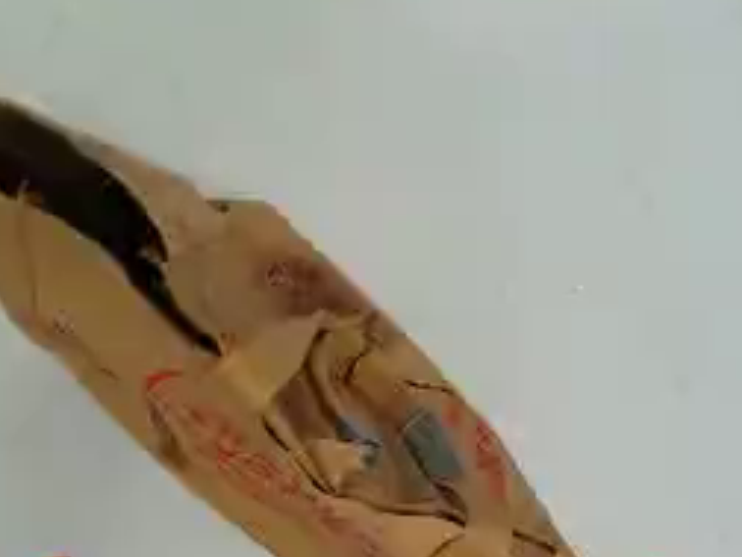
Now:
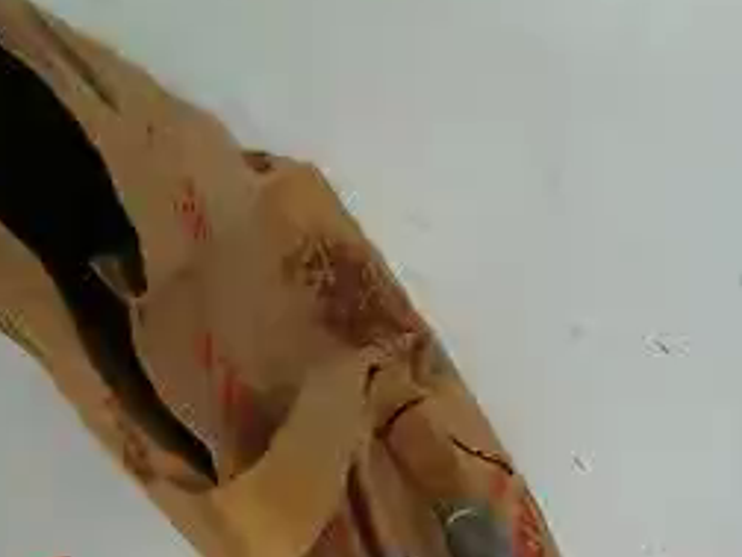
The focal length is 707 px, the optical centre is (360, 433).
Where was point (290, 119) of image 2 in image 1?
[235, 165]
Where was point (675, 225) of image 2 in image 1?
[558, 187]
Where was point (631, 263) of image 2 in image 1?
[529, 224]
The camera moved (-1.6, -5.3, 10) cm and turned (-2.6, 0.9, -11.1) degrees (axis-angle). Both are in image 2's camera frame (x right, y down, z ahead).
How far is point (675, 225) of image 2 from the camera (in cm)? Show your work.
Same point in image 1: (558, 187)
Lens distortion: small
With the camera's turn undone = (558, 187) rotated by (2.6, -0.9, 11.1) degrees = (596, 194)
Shift in x = 596 - 675 = -79 px
Pixels from centre = 596 - 360 = 236 px
Depth = (focal length * move right - pixels from centre * move ahead) / shift = (707 * (-1.6) - 236 * 10) / (-79) = (-1131.2 - 2360) / (-79) = -3491.2 / (-79) = 44.2 cm
